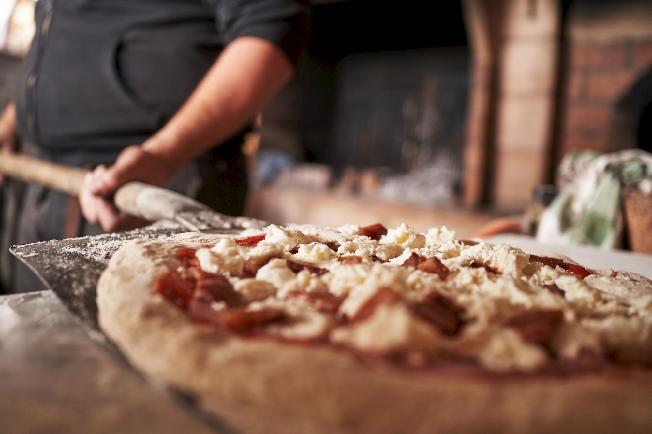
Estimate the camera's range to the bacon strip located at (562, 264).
38.3 centimetres
